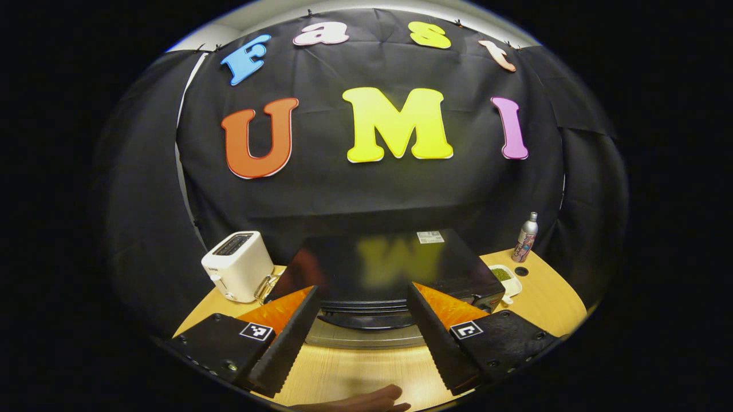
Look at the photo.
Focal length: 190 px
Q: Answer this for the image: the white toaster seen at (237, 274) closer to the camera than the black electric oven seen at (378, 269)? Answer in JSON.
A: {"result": false}
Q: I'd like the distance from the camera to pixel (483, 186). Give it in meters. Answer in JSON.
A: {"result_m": 0.527}
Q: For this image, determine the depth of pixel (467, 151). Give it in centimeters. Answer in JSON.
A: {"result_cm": 50.0}
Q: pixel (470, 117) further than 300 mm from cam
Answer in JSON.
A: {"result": true}
